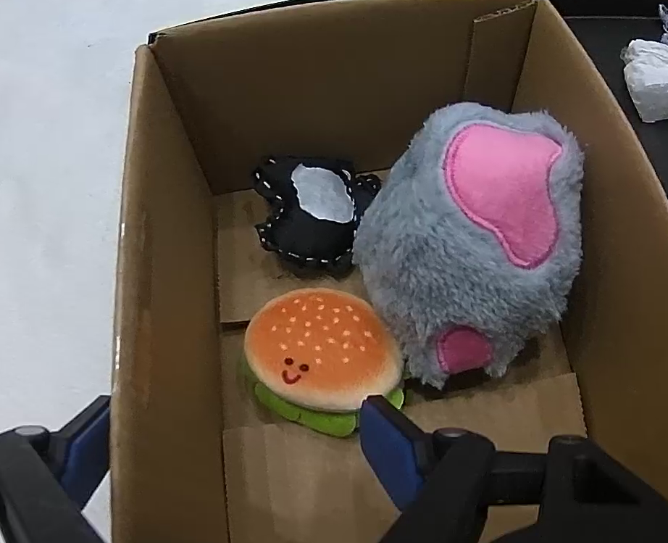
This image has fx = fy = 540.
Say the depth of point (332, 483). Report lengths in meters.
0.186 m
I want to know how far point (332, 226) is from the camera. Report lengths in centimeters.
21.5 cm
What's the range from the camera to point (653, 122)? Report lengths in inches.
10.5 in
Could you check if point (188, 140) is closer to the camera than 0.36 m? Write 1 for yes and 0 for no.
1
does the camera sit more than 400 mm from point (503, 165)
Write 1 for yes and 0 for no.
0
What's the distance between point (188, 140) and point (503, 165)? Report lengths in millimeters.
128 mm
